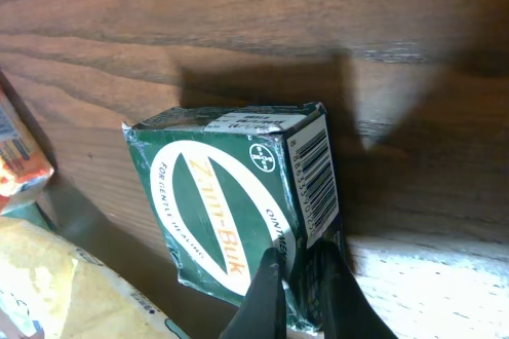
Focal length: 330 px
Input: Operator question: how far should I jog the arm left/right and up/down to center on the green packet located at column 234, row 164?
Output: left: 1.4 centimeters; up: 3.6 centimeters
Input: how much to move the arm left or right and up or down so it lines up with the black-and-white barcode located at column 310, row 152
Output: right: 0.4 centimeters; up: 3.9 centimeters
